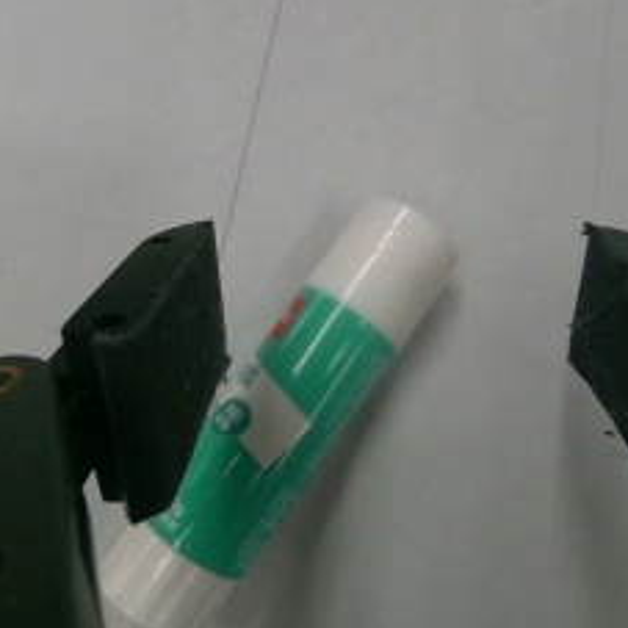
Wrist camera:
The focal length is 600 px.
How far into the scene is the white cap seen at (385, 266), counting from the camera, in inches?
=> Somewhere near 4.8 in.
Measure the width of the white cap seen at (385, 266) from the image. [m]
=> That'd be about 0.024 m.
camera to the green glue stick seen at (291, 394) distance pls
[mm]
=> 117 mm.
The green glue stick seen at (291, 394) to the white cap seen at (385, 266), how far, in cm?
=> Close to 3.2 cm.
